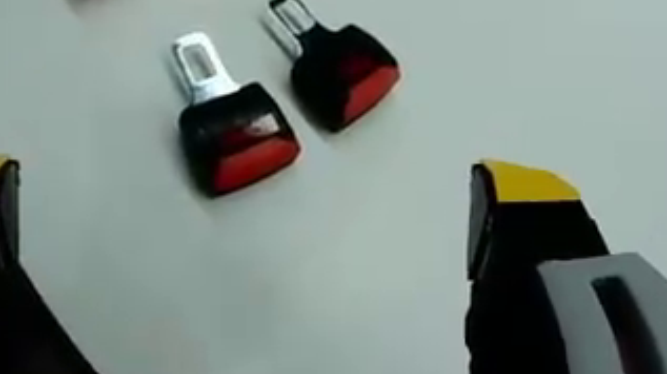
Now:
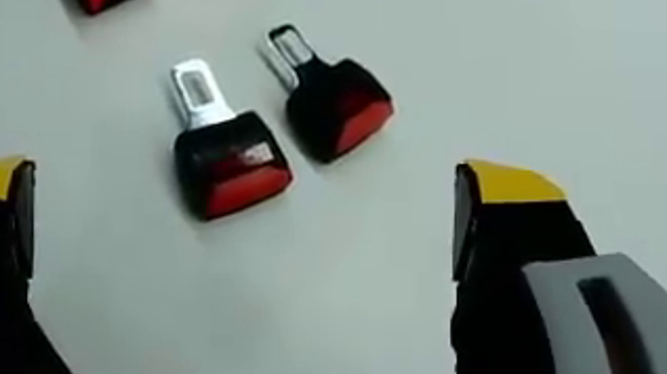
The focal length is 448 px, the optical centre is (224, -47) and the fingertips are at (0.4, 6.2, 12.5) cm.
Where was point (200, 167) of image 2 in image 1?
[206, 141]
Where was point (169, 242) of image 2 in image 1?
[177, 220]
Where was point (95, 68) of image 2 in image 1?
[94, 48]
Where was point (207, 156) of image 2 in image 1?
[212, 131]
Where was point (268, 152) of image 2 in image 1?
[274, 123]
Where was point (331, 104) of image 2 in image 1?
[336, 71]
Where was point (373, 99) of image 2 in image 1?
[379, 65]
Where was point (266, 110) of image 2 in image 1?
[270, 80]
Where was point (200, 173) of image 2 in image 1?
[207, 148]
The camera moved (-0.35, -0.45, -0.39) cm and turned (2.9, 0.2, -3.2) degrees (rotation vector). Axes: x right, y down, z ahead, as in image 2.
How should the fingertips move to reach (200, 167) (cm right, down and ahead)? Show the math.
Match in image 1: (206, 141)
Lens distortion: too large to triangulate
Depth by eye ≈ 20.2 cm
Right of the camera ≈ -1.1 cm
Down from the camera ≈ 10.5 cm
From the fingertips = (right, down, depth) - fingertips = (-1.1, 10.5, 20.2) - (0.4, 6.2, 12.5) = (-1.5, 4.3, 7.7) cm
Is that point where the fingertips would close? no
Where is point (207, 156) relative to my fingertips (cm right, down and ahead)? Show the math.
Match in image 1: (212, 131)
Lens distortion: too large to triangulate
Depth by eye ≈ 20.5 cm
Right of the camera ≈ -0.8 cm
Down from the camera ≈ 10.0 cm
From the fingertips = (right, down, depth) - fingertips = (-0.8, 10.0, 20.5) - (0.4, 6.2, 12.5) = (-1.2, 3.8, 8.0) cm
Is that point where the fingertips would close? no
